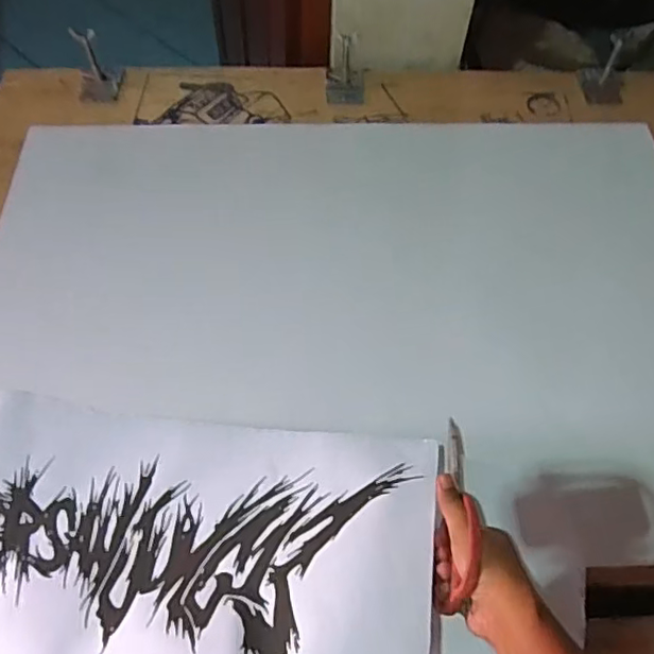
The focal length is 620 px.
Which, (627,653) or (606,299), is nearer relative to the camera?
(627,653)

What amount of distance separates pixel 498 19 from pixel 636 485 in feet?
3.62

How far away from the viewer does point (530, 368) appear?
0.83 meters

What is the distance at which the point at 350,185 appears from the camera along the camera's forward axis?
2.988ft

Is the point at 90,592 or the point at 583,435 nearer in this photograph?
the point at 90,592

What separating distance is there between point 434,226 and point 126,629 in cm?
64.1

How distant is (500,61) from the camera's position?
145.9 cm

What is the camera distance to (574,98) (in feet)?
3.19

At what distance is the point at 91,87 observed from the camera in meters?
0.95

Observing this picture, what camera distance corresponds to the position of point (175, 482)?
0.64 m

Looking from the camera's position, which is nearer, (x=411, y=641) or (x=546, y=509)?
(x=411, y=641)

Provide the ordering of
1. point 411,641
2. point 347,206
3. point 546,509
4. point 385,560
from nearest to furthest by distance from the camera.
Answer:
point 411,641 → point 385,560 → point 546,509 → point 347,206

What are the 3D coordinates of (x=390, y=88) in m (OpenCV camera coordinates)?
(0.099, -0.372, 0.966)

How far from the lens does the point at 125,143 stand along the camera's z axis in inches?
34.73

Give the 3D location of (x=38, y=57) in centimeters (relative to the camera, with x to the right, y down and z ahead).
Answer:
(-96.2, -89.8, 206.1)

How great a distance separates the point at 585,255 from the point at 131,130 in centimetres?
66.6

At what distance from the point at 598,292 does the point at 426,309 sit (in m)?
0.23

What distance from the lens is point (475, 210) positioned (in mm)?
899

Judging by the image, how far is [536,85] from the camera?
98.5cm

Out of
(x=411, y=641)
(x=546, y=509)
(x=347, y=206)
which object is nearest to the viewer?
(x=411, y=641)

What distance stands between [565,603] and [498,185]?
57.3cm

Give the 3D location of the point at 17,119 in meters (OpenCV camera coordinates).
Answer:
(-0.460, -0.309, 0.919)

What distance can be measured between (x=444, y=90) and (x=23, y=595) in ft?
2.84
